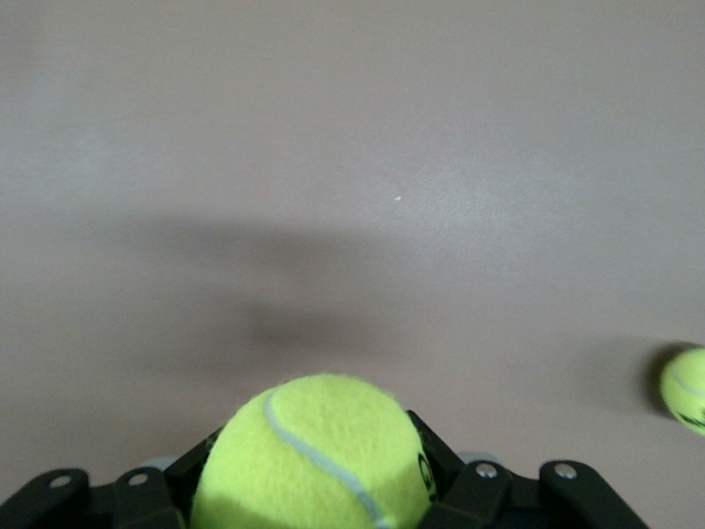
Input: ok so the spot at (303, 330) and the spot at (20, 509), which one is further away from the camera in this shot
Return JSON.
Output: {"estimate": "spot at (303, 330)"}
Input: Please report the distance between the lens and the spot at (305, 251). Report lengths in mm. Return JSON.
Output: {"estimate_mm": 352}
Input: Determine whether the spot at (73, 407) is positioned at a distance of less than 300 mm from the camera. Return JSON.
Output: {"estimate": false}
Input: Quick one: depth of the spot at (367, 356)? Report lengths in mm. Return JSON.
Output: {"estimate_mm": 358}
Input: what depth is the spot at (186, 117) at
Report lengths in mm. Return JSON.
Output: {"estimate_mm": 345}
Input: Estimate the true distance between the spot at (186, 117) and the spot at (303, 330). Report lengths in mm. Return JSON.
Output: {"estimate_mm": 199}
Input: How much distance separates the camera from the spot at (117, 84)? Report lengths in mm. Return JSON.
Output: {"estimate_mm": 345}
